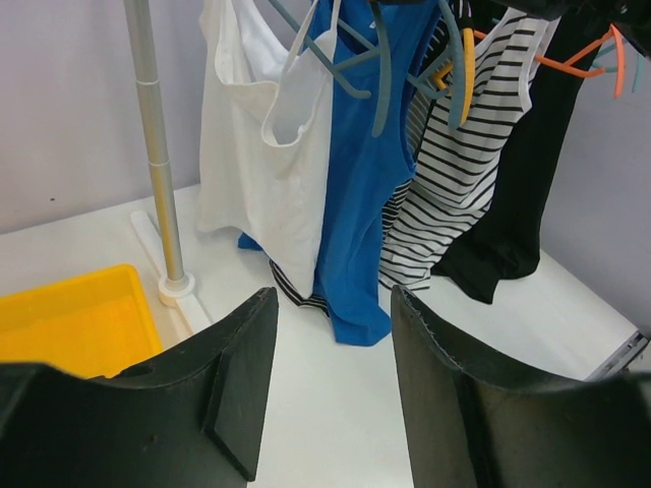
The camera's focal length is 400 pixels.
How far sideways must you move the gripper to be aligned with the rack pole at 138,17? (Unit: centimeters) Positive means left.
17.1

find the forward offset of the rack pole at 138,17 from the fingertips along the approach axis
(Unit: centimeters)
28.8

